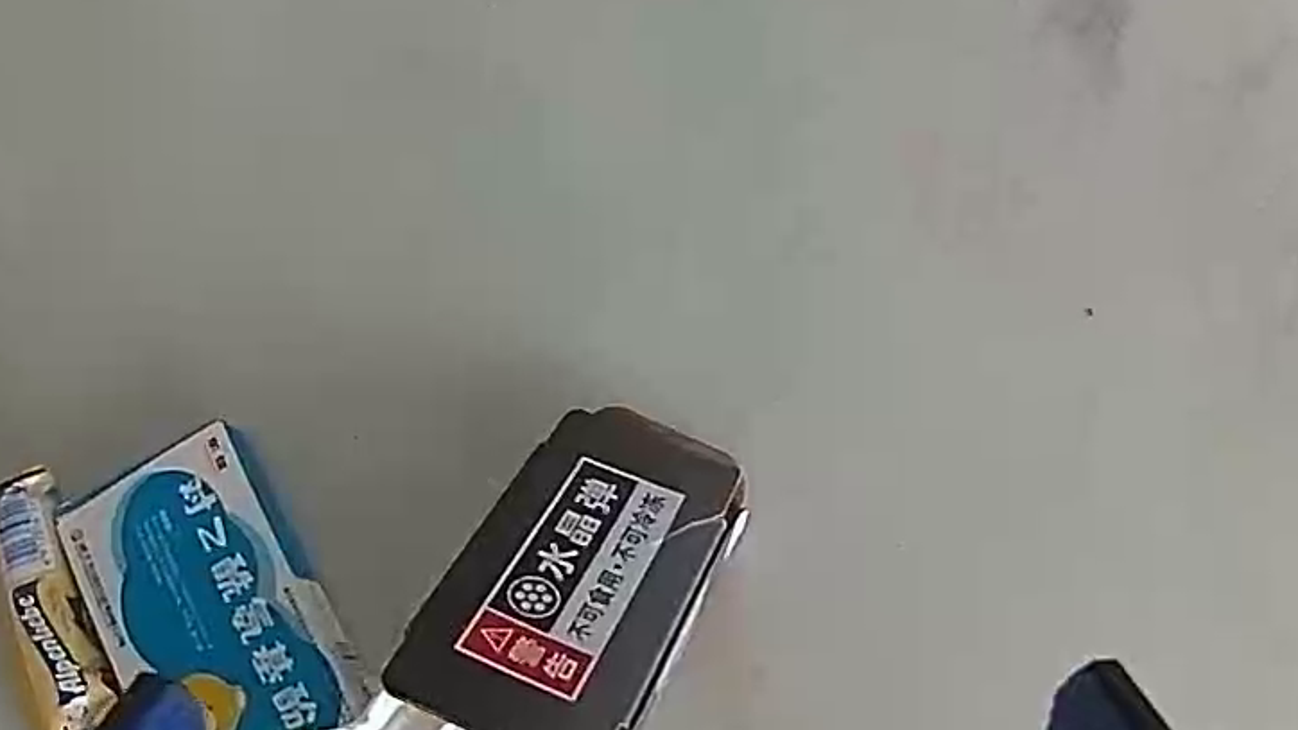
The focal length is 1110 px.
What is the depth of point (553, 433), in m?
0.278
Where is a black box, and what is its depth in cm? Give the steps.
Pixel: (542, 643)
Opposite edges: (477, 533), (680, 636)
Size in pixels = sqrt((680 - 477)^2 + (636 - 533)^2) = 228 px
Real size: about 5.1 cm
Depth = focal length * real size / size in pixels = 1110 * 5.1 / 228 = 24.8 cm
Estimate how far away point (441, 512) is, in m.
0.300
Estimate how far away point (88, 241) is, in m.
0.329
